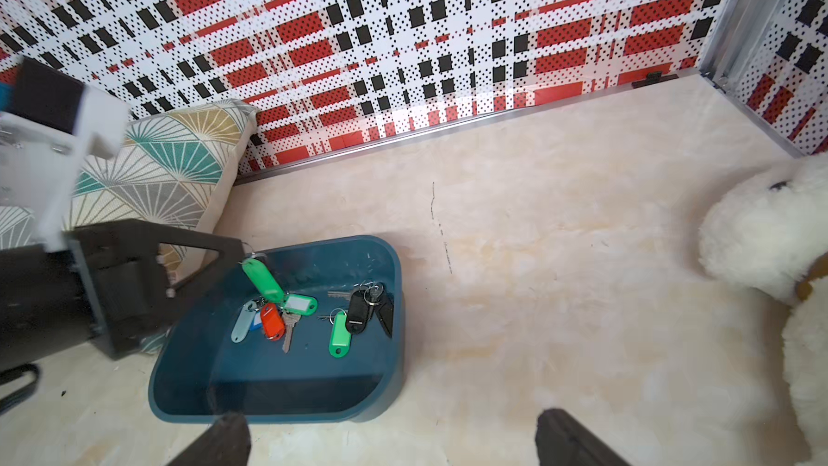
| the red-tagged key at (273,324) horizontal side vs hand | Left |
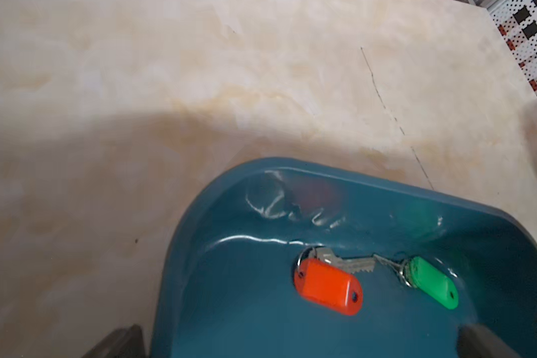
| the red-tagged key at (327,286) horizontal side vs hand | Right |
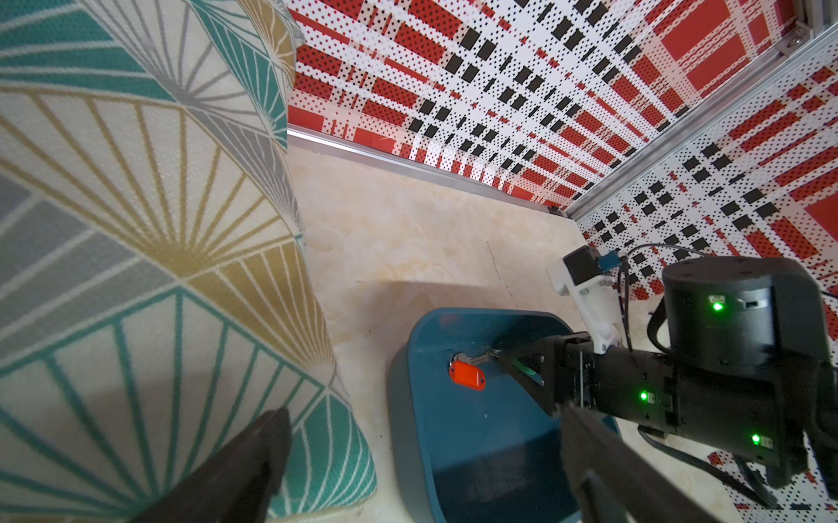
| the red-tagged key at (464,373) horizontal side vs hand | Right |
